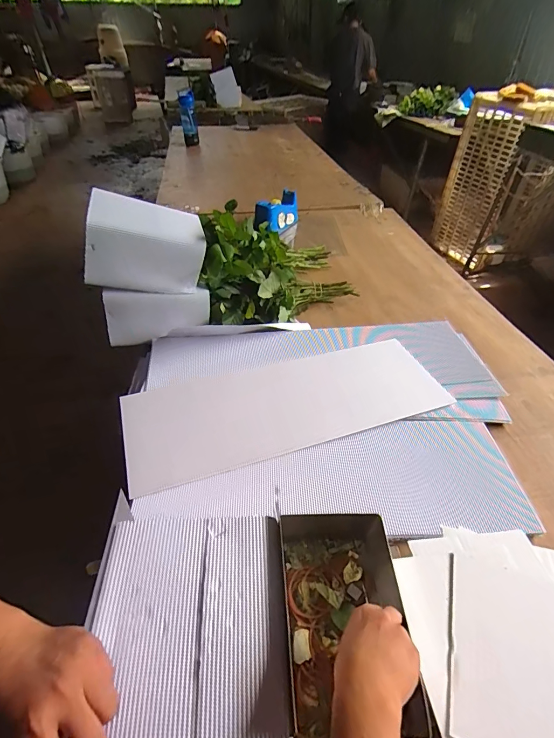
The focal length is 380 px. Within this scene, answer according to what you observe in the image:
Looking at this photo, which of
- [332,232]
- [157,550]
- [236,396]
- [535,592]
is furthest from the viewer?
[332,232]

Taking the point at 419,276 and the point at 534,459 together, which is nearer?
the point at 534,459

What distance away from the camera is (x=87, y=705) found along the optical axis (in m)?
0.260

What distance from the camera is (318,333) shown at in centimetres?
86.7

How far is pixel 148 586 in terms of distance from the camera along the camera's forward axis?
350 mm

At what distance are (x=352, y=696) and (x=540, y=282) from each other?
2467 mm

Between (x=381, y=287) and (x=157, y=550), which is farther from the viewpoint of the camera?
(x=381, y=287)

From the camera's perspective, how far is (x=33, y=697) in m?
0.255

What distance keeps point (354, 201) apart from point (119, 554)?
1.584 metres

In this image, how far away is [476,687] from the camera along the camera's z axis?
0.385 metres

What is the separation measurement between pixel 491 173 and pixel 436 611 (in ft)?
8.548

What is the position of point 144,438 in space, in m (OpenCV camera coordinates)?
(-0.267, 0.140, 0.764)

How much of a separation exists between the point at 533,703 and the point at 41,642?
46.1cm

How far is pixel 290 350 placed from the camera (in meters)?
0.824

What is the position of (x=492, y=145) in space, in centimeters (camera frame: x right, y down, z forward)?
(127.2, -132.0, 225.0)

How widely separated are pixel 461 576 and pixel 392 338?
0.508 m

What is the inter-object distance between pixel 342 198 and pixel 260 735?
1706mm

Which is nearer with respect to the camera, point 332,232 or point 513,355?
point 513,355

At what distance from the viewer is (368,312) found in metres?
0.997

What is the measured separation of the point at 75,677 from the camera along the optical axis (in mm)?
267

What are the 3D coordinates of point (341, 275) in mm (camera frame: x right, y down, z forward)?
(190, -274, 1115)

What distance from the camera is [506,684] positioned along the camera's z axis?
38.9cm

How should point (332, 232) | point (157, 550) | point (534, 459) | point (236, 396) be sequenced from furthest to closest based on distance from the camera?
point (332, 232) > point (236, 396) > point (534, 459) > point (157, 550)
